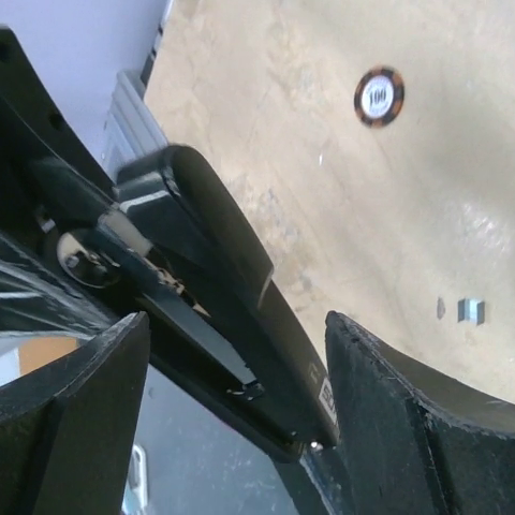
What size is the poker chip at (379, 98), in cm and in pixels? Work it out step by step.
Physical span ≈ 4.0 cm
Opposite edges: (379, 67), (379, 127)
Apparent span = 127 - 67 = 60 px
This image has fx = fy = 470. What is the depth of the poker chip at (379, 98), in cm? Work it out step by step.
Depth = focal length * physical span / apparent span = 470 * 4.0 / 60 = 31.3 cm
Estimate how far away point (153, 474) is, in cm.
71.2
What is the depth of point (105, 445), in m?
0.102
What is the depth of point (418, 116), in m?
0.300
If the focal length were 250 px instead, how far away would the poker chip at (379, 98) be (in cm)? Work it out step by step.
Depth = focal length * physical span / apparent span = 250 * 4.0 / 60 = 16.7 cm
